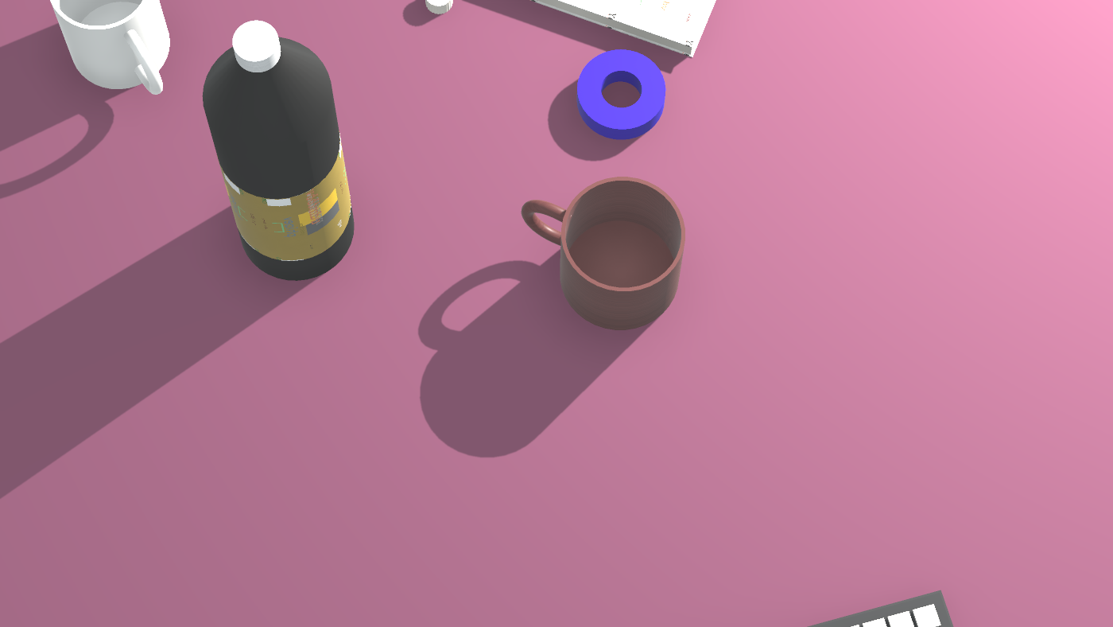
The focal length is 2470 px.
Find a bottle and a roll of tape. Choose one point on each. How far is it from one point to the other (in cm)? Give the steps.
Bottle: at (280, 153), depth ≈ 166.8 cm
Roll of tape: at (621, 72), depth ≈ 193.0 cm
Difference across the image ≈ 25.0 cm
Depth difference = 193.0 - 166.8 = 26.2 cm
Total distance = √(difference across the image² + depth difference²) = √(25.0² + 26.2²) = 36.2 cm
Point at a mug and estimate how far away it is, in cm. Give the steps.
Location: (616, 251)
Opposite edges: (586, 187), (656, 318)
Span in the image = √((656 - 586)² + (318 - 187)²) = 149 px
Actual span ≈ 11.3 cm
Distance from the camera = focal length × actual span / span in the image = 2470 × 11.3 / 149 = 187.3 cm
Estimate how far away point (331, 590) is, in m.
1.796
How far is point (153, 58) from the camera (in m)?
1.922
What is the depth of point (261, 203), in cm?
174.8
